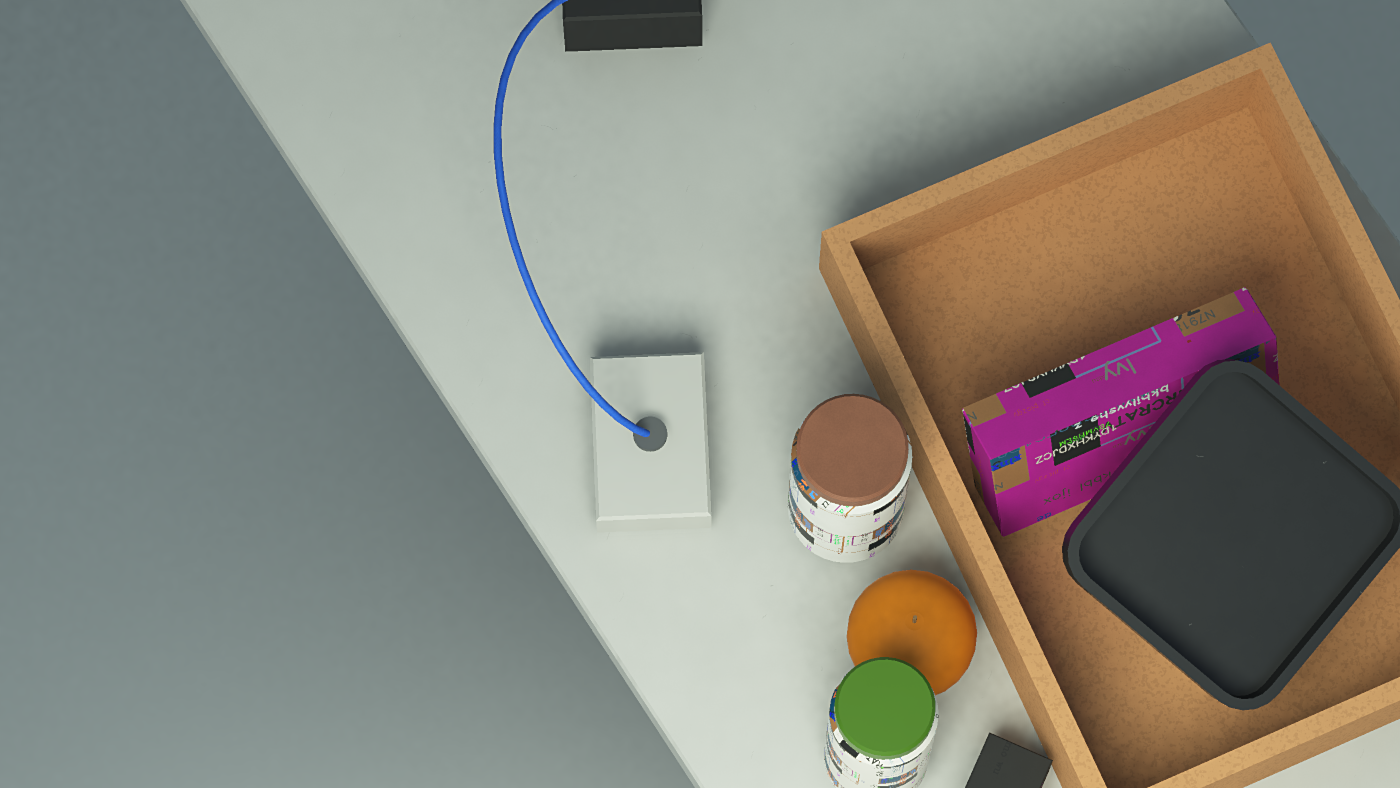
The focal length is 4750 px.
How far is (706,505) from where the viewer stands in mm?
2864

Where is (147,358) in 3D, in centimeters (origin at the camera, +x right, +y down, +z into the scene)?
(-42.9, -2.8, 369.5)

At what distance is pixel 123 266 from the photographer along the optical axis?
371.6cm

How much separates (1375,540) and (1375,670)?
94 millimetres

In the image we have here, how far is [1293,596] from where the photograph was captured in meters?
2.814

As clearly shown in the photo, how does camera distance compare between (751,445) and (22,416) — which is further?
(22,416)

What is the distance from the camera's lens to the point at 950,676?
2.818 meters

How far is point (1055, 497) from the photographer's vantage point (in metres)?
2.864

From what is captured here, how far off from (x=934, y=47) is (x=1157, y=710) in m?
0.443

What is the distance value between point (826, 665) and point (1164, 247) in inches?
13.29

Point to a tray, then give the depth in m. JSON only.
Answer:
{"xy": [1235, 534], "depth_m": 2.808}

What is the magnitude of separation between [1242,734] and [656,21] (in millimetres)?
564

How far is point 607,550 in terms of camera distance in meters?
2.890

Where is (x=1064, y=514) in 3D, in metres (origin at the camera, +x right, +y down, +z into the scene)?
(0.222, 0.073, 2.893)

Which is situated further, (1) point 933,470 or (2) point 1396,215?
(2) point 1396,215

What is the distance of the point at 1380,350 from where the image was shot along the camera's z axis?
9.498 feet

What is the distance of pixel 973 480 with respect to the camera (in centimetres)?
289.9

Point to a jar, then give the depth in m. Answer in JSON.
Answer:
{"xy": [849, 478], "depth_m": 2.753}

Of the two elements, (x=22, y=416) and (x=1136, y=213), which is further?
(x=22, y=416)
